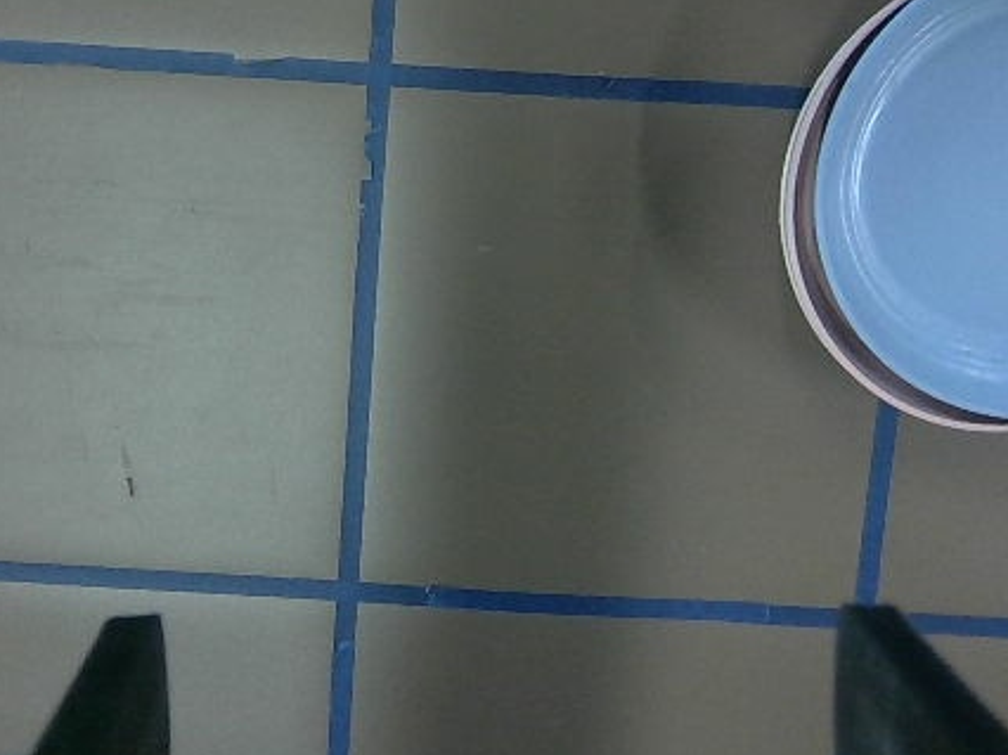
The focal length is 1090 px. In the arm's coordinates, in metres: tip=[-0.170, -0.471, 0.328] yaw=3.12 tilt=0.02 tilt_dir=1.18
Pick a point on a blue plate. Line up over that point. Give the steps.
Blue plate: pixel (987, 164)
Spot straight below the gripper: (442, 273)
Error right in the picture ≈ 0.239 m
Error up in the picture ≈ 0.048 m
Picture right, in the arm's axes = (cos(yaw), sin(yaw)) = (cos(3.12), sin(3.12)) = (-1.000, 0.022)
Picture up, in the arm's axes = (-sin(yaw), cos(yaw)) = (-0.022, -1.000)
Move = error right × picture right + error up × picture up = 0.239 × (-1.000, 0.022) + 0.048 × (-0.022, -1.000) = (-0.240, -0.043) m
Goal = tip + move = (-0.170, -0.471) + (-0.240, -0.043) = (-0.410, -0.514) m
Distance to move = √((-0.240)² + (-0.043)²) = 0.244 m
Lined up before the move (within 0.02 m)? 0.244 ≥ 0.02, so no
